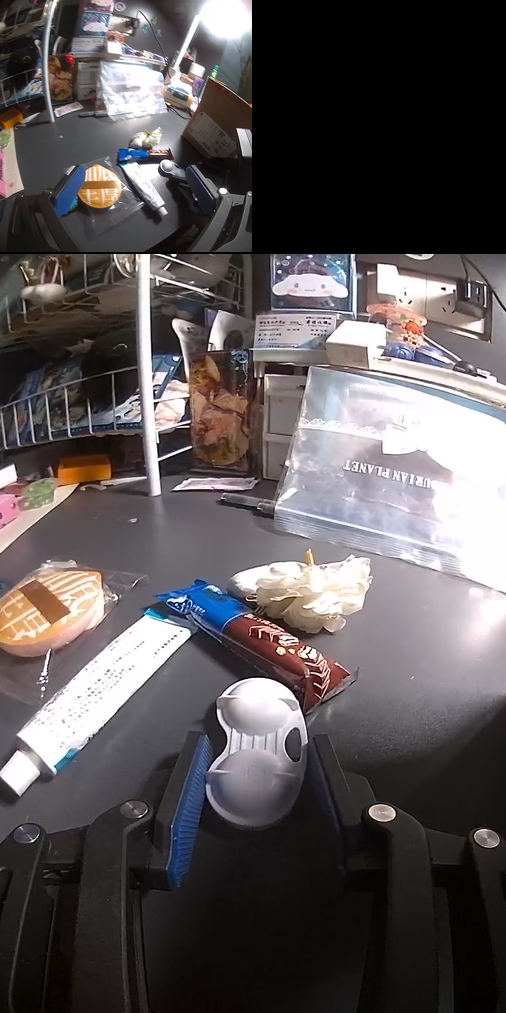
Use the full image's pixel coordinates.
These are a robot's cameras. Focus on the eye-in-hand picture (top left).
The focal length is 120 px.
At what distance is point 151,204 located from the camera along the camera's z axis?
148mm

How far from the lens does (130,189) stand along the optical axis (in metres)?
0.180

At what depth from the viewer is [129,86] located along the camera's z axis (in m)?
0.342

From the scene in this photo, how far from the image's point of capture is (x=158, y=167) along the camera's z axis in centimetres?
22.2

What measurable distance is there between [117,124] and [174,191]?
0.672 ft

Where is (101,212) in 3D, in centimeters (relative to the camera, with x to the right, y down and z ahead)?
(-4.0, 12.8, 14.1)

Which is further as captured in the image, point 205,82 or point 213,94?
point 205,82

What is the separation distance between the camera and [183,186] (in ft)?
0.576

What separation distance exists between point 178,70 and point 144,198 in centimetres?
54.3

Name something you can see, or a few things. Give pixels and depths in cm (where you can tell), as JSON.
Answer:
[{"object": "blue-brown snack bar", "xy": [144, 154], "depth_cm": 22.4}, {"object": "white cat-shaped case", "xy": [168, 167], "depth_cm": 20.9}, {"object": "cream fabric flower", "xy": [148, 136], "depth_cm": 24.9}, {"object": "bagged orange puff", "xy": [99, 185], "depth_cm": 15.8}, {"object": "bright lamp", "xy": [225, 17]}, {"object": "clear zip bag", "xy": [132, 96]}]

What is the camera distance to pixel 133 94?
354 mm

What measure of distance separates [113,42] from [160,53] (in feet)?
1.215

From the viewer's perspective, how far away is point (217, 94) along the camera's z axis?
188 millimetres

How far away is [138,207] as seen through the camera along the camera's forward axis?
0.155 metres

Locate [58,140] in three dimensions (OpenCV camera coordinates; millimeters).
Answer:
(-150, 30, 231)

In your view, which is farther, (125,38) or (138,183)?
(125,38)

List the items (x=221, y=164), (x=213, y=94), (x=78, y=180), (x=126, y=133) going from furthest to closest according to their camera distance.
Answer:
1. (x=126, y=133)
2. (x=213, y=94)
3. (x=221, y=164)
4. (x=78, y=180)

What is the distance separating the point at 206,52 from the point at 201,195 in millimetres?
787
